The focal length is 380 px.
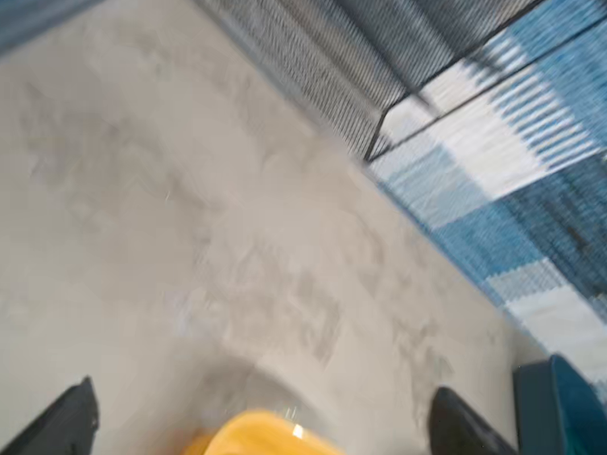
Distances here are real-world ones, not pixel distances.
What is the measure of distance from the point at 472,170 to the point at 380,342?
11.81 inches

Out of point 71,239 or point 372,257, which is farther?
point 372,257

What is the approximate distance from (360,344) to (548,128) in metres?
0.377

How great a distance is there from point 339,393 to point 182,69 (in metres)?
0.392

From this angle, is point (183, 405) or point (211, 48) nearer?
point (183, 405)

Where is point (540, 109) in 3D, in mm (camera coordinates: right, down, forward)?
(312, -150, 537)

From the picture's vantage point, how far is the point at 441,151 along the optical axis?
612 mm

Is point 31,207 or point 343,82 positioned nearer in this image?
point 31,207

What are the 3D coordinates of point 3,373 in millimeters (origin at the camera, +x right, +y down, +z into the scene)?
(-201, 91, 242)

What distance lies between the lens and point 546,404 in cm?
61.4

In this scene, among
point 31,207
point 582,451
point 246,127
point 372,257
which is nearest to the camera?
point 31,207

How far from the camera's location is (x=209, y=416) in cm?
32.6

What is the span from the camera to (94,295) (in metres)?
0.296

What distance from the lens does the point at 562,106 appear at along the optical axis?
1.736 ft

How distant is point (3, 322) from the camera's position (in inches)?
9.85

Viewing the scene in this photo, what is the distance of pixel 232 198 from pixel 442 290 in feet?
1.272

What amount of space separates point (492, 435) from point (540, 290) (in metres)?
0.765

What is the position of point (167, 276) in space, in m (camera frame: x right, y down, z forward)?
(-0.127, 0.041, 0.343)

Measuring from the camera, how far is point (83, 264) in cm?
29.7

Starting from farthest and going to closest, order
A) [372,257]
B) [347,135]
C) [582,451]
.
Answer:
[582,451] > [347,135] > [372,257]

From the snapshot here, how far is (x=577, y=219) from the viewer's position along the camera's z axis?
2.079 feet

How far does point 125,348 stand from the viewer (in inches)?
11.76

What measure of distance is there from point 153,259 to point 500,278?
0.645 meters
